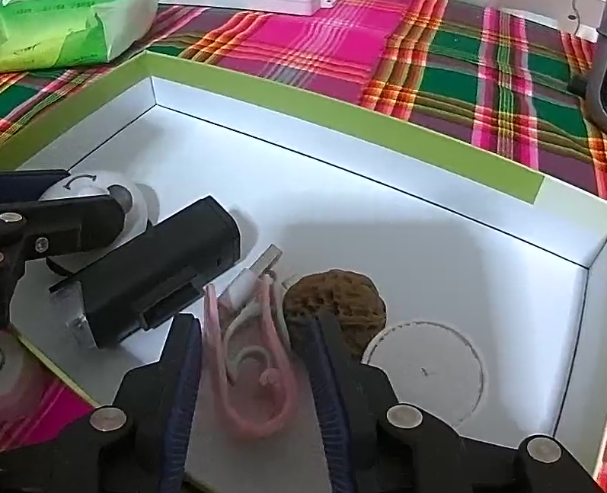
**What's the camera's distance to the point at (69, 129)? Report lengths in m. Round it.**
I'd estimate 0.20 meters.

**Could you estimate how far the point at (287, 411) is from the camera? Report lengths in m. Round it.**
It's roughly 0.12 meters from the lens.

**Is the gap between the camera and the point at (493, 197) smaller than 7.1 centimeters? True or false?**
false

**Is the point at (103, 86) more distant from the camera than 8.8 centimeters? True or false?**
true

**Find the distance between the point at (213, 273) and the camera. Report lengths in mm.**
I'd say 163 millimeters.

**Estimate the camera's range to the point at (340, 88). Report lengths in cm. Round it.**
The point at (340, 88) sits about 27 centimeters away.

